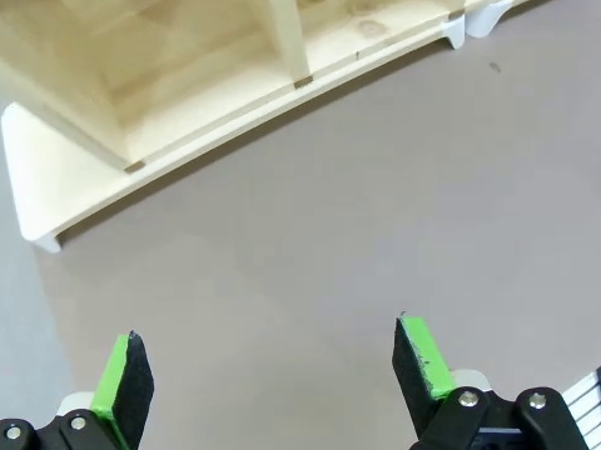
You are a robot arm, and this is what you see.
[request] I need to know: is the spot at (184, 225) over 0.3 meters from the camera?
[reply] Yes
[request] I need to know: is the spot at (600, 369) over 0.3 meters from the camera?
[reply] Yes
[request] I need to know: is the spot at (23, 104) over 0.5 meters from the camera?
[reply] No
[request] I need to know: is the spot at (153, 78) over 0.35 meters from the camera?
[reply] Yes
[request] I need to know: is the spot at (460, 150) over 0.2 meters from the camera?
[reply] Yes
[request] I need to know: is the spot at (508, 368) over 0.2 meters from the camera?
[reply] Yes
